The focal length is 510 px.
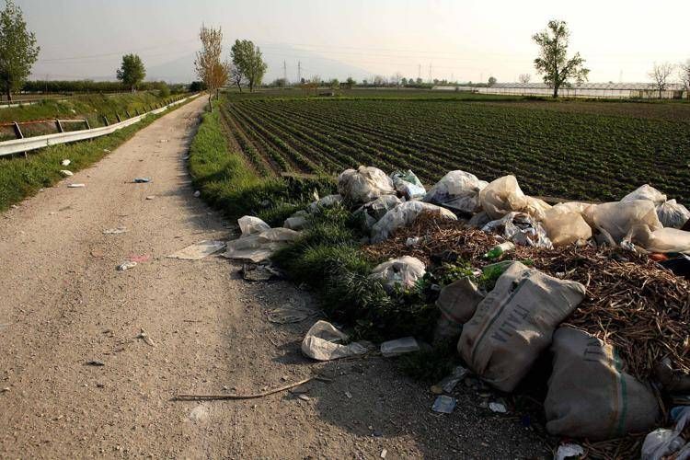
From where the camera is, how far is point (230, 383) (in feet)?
11.6

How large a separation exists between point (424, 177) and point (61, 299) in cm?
919

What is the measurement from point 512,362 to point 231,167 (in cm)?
864

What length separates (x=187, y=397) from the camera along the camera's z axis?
3322mm

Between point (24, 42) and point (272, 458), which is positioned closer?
point (272, 458)

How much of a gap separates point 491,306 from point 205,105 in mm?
47617

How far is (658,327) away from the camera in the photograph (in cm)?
306

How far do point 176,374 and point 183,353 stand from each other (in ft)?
0.97

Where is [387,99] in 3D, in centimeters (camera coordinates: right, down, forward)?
(496, -1510, 5859)

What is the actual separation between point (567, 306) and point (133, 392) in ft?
9.56

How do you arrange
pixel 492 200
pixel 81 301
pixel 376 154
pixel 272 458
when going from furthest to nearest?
pixel 376 154
pixel 492 200
pixel 81 301
pixel 272 458

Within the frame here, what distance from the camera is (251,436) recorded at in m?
3.00

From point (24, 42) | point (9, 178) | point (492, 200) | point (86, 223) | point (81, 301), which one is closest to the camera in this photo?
point (81, 301)

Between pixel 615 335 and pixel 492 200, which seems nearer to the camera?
pixel 615 335

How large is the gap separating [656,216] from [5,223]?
8.35 meters

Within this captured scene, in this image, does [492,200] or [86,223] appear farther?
[86,223]

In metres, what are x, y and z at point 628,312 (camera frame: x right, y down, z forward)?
(1.83, 0.53, 3.25)

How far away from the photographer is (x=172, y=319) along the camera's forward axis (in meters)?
4.39

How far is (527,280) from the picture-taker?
339cm

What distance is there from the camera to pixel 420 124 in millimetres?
27406

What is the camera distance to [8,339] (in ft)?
13.1

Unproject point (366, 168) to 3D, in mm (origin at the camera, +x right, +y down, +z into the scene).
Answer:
(314, -887, 7328)

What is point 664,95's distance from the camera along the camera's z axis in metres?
73.0
